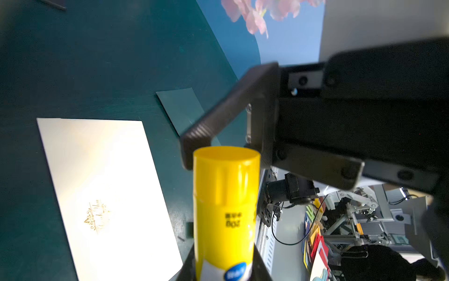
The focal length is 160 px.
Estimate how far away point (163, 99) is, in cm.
28.5
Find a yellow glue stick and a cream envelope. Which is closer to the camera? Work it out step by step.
Yellow glue stick: pixel (226, 167), depth ~ 5.7 cm
Cream envelope: pixel (117, 224), depth ~ 18.5 cm
Compare the depths: 5.7 < 18.5
Answer: yellow glue stick
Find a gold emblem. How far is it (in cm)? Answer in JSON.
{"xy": [97, 219], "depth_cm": 17.3}
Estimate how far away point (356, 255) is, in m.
1.722
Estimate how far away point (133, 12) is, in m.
0.288
